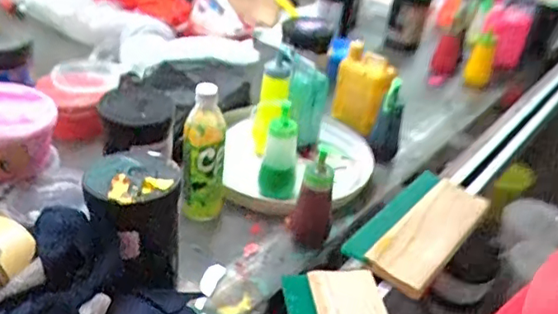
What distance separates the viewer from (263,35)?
4.751 ft

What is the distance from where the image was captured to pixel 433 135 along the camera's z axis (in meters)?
1.216

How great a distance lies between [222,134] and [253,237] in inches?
6.22

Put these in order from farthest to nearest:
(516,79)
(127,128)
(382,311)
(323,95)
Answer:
1. (516,79)
2. (323,95)
3. (127,128)
4. (382,311)

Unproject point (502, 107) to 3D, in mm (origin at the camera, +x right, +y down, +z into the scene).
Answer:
(512, -113, 1302)

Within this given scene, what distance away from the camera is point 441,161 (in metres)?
1.315

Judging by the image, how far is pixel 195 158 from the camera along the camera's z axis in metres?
0.786

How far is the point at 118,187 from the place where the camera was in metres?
0.615

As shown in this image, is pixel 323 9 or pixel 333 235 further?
pixel 323 9

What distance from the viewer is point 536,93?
132.3cm

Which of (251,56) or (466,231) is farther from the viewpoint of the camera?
(251,56)

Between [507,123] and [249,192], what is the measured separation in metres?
0.552

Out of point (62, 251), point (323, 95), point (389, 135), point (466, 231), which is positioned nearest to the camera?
point (62, 251)

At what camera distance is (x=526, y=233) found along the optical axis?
1.733 m

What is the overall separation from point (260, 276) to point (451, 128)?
65.2cm

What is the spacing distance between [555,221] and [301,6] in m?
1.042

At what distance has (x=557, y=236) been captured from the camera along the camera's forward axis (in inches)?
72.55

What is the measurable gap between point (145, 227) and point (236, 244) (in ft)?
0.607

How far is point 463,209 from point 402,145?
0.610ft

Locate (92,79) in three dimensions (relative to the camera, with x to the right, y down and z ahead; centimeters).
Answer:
(-32.0, -13.3, 97.7)

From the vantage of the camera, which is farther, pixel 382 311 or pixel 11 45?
pixel 11 45

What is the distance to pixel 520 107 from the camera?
1.277 meters

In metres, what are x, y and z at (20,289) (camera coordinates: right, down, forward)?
(-0.274, 0.140, 0.601)
